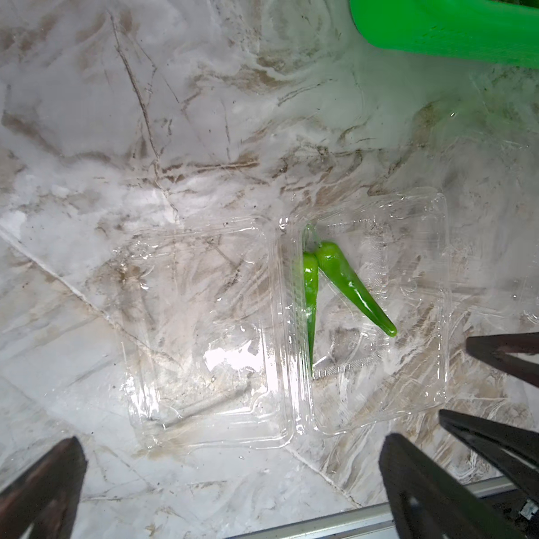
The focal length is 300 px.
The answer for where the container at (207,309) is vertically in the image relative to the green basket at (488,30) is down.
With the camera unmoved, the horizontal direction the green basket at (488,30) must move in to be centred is left.
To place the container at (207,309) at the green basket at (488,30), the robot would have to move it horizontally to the right in the image.
